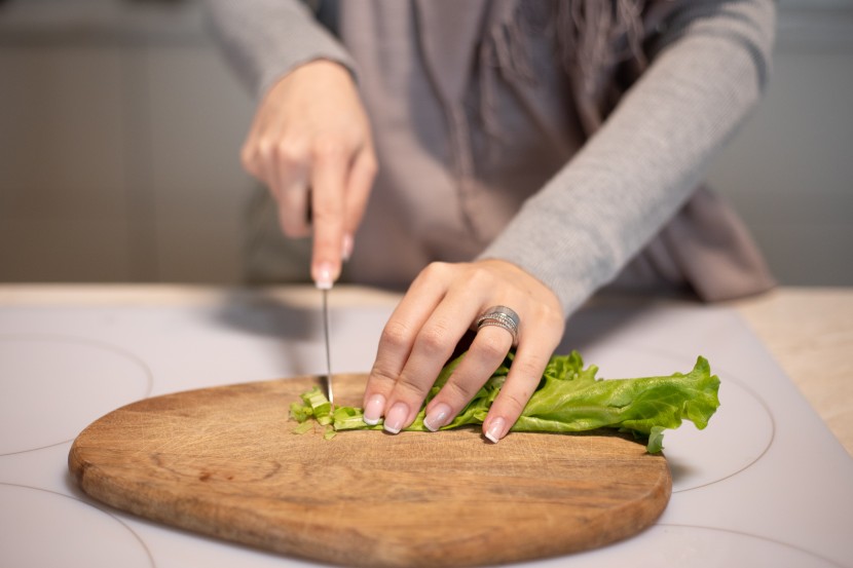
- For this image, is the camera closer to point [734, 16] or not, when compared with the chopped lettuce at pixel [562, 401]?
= No
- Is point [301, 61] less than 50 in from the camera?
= Yes
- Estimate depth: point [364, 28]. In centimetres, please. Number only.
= 103.3
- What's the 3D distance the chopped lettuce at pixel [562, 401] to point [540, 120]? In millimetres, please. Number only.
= 346
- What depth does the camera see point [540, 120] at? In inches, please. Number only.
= 40.4
